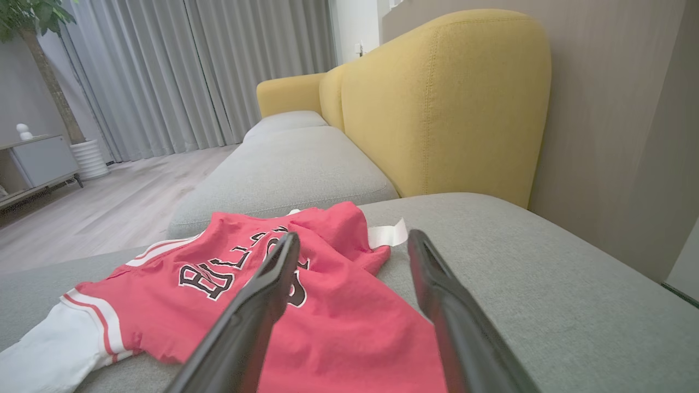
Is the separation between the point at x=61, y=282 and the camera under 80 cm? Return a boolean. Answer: True
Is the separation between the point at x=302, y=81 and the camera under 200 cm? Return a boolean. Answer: False
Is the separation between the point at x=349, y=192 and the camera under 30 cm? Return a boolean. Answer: False
